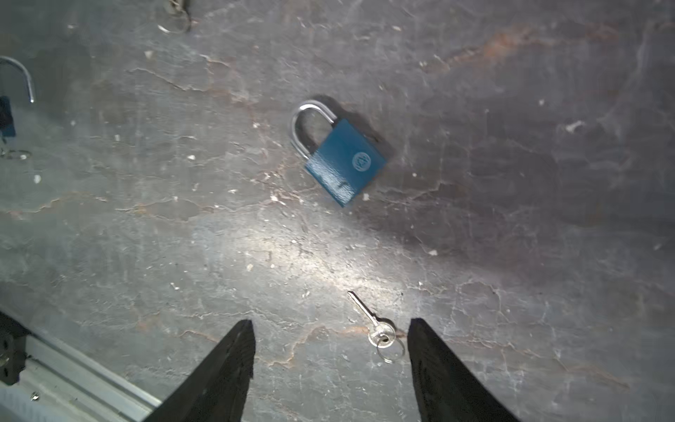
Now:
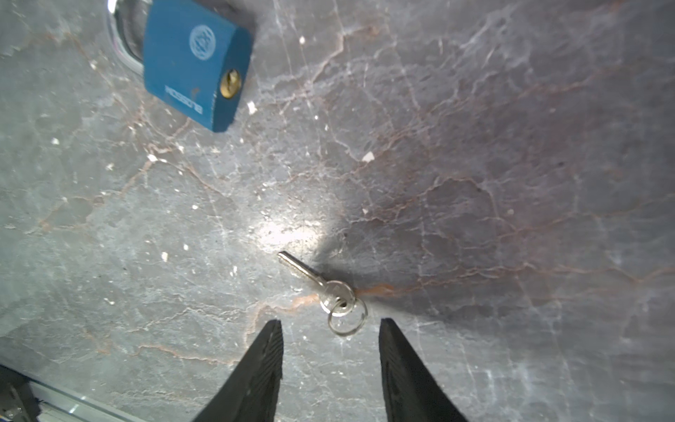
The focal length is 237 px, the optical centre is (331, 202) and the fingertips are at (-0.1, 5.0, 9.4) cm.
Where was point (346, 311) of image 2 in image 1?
[386, 345]
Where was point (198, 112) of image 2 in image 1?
[339, 195]
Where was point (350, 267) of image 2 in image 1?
[398, 316]
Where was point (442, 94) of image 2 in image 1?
[487, 235]
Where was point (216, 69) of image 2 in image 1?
[364, 178]
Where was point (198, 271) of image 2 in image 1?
[274, 286]
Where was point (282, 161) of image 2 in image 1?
[374, 235]
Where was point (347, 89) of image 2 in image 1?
[433, 211]
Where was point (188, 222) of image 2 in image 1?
[283, 249]
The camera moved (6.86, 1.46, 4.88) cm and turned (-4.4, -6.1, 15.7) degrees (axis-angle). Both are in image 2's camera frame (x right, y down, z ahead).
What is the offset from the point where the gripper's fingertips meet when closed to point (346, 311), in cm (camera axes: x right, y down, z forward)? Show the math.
Match in image 1: (386, 345)
Lens distortion: small
Without the rotation = (386, 345) rotated by (4.4, 6.1, -15.7) degrees = (445, 303)
Disparity in x = 445 - 346 = 99 px
Pixels from centre = 445 - 331 = 114 px
Depth = (focal length * move right - pixels from centre * move ahead) / disparity = (237 * 6.86 - 114 * 4.88) / 99 = (1625.82 - 556.32) / 99 = 1069.5 / 99 = 10.8 cm
Right of the camera: about 0.7 cm
Down from the camera: about 4.7 cm
From the fingertips = (right, down, depth) - fingertips = (0.7, 4.7, 10.8) - (-0.1, 5.0, 9.4) = (0.8, -0.3, 1.4) cm
Between the fingers? maybe
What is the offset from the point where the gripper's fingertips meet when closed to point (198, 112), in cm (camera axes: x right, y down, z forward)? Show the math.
Match in image 1: (339, 195)
Lens distortion: small
Without the rotation = (339, 195) rotated by (4.4, 6.1, -15.7) degrees = (360, 171)
Disparity in x = 360 - 198 = 162 px
Pixels from centre = 360 - 331 = 29 px
Depth = (focal length * move right - pixels from centre * move ahead) / disparity = (237 * 6.86 - 29 * 4.88) / 162 = (1625.82 - 141.52) / 162 = 1484.3 / 162 = 9.2 cm
Right of the camera: about -5.2 cm
Down from the camera: about -3.3 cm
From the fingertips = (right, down, depth) - fingertips = (-5.2, -3.3, 9.2) - (-0.1, 5.0, 9.4) = (-5.1, -8.3, -0.2) cm
Between the fingers? no
